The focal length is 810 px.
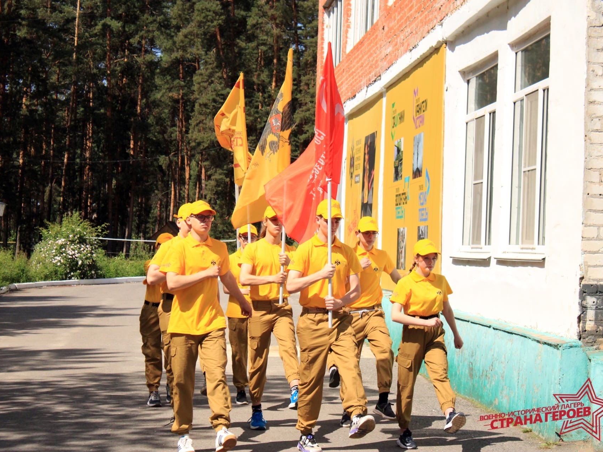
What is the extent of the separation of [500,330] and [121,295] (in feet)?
63.5

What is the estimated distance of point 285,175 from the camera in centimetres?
855

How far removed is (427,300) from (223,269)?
68.2 inches

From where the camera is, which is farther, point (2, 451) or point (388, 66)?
point (388, 66)

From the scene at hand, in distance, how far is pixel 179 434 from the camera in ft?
21.1

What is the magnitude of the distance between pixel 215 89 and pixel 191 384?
41.3 m

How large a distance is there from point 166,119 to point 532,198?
5562 cm

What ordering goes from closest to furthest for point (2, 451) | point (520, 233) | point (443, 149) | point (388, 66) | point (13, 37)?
1. point (2, 451)
2. point (520, 233)
3. point (443, 149)
4. point (388, 66)
5. point (13, 37)

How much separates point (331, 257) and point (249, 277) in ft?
4.23

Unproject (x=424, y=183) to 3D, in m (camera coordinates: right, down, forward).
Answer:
(1.85, -0.63, 12.23)

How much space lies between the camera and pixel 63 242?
32327mm

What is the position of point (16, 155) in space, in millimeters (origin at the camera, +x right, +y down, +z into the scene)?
(-21848, -5394, 62088)

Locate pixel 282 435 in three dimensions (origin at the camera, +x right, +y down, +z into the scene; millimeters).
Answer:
(-170, 1867, 7264)

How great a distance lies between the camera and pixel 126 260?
39.1 meters

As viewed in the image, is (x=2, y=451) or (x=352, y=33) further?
(x=352, y=33)

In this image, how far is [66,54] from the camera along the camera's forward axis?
151 ft

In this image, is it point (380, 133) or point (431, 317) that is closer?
point (431, 317)

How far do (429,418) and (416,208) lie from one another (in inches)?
195

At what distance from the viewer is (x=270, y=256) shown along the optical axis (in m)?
8.12

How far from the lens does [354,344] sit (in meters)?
6.70

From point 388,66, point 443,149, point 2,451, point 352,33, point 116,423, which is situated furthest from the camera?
point 352,33

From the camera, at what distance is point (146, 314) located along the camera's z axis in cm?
851

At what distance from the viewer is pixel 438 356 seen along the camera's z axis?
22.6 ft
